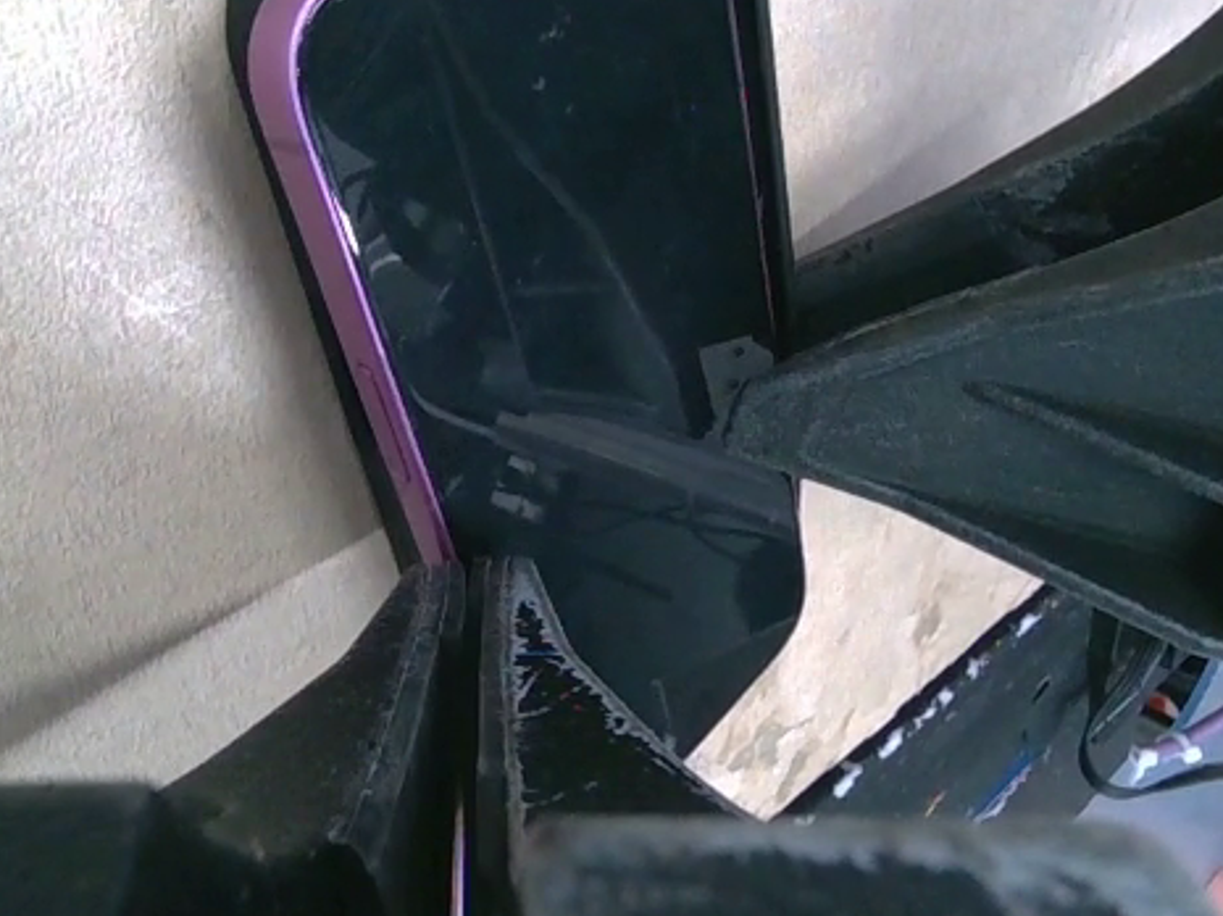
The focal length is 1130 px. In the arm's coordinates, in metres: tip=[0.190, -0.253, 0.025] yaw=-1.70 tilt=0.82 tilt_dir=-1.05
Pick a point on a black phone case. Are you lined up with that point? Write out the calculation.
Black phone case: pixel (243, 1)
Spot straight below the gripper: (393, 529)
Gap right in the image ≈ -0.019 m
Gap up in the image ≈ 0.072 m
Image right, in the arm's axes = (cos(yaw), sin(yaw)) = (cos(-1.70), sin(-1.70)) = (-0.129, -0.992)
Image up, in the arm's axes = (-sin(yaw), cos(yaw)) = (0.992, -0.129)
Move = gap right · image right + gap up · image up = -0.019 · (-0.129, -0.992) + 0.072 · (0.992, -0.129) = (0.074, 0.010) m
Target = tip + move = (0.190, -0.253) + (0.074, 0.010) = (0.264, -0.243) m
Length of the move = √(0.074² + 0.010²) = 0.075 m
Lined up (within 0.02 m)? 0.075 ≥ 0.02, so no
